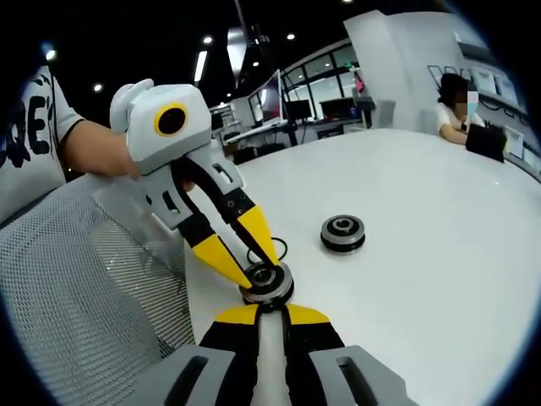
Which is at less depth: the surface at (379, 106) or the surface at (151, 124)?
surface at (151, 124)

Taking 2.7 in as the threshold, is the loose wheel at pixel (342, 230) beyond it from the camera?
Yes.

Say the depth of the held wheel at pixel (267, 282). In inches, please. Number only.
4.9

